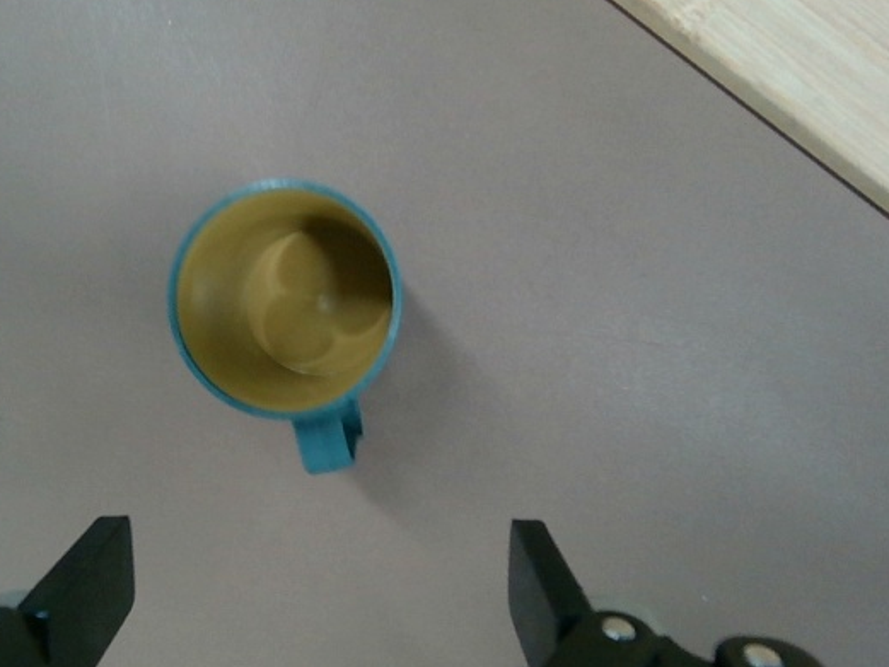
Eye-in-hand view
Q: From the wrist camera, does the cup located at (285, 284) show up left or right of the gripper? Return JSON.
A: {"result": "left"}
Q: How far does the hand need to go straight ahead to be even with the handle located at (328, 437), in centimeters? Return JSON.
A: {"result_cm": 8.4}
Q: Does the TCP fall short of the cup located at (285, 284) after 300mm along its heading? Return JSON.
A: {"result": false}
